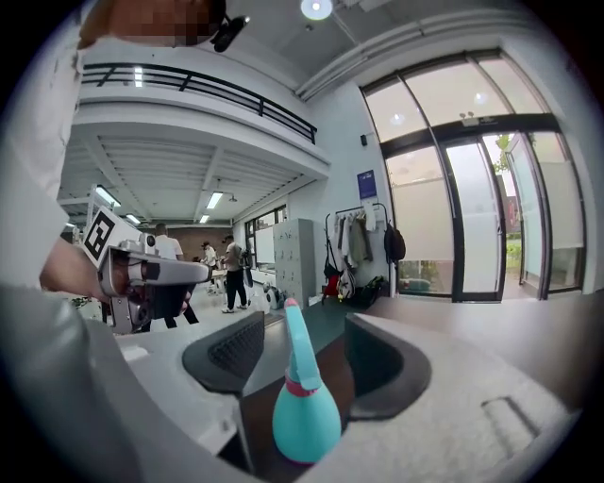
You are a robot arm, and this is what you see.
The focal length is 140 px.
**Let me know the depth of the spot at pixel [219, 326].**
1.9 m

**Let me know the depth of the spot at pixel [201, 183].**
2.6 m

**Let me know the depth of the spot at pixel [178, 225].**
4.3 m

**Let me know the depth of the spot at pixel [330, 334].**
1.4 m

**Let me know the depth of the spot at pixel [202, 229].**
5.0 m

